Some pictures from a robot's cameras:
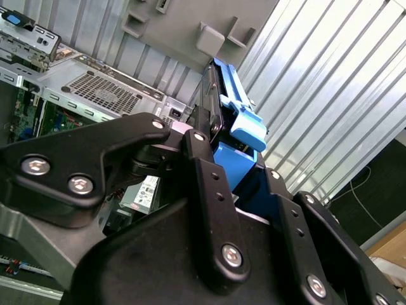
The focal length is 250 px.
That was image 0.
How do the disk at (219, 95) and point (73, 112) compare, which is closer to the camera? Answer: disk at (219, 95)
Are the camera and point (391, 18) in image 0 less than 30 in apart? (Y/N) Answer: Y
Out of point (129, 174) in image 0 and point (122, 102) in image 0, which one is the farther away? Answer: point (122, 102) in image 0
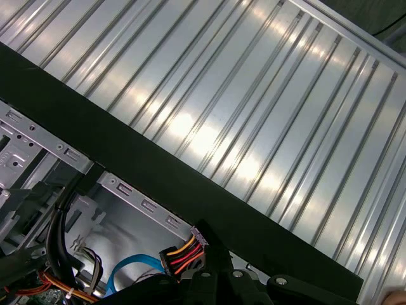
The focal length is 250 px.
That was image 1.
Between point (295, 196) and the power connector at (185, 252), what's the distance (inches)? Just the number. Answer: 9.8
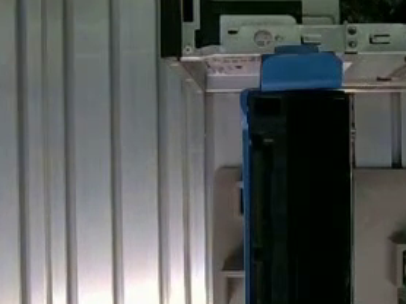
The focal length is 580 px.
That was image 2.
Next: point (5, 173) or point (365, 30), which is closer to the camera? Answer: point (365, 30)
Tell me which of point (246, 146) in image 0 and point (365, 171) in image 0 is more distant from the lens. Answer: point (365, 171) in image 0
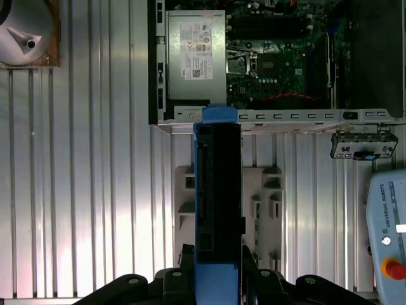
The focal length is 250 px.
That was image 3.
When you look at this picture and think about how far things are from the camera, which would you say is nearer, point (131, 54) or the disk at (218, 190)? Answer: disk at (218, 190)
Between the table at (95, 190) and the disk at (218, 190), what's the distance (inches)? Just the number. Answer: 16.8
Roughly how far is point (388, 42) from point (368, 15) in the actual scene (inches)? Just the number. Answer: 3.3
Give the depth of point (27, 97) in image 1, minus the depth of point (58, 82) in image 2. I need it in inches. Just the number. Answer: -12.6
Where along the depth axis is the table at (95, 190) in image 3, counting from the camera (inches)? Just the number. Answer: 19.3
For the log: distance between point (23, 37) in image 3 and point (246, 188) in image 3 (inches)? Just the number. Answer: 19.0
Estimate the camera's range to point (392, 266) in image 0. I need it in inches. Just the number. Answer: 36.0
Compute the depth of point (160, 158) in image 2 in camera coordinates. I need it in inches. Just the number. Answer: 19.6
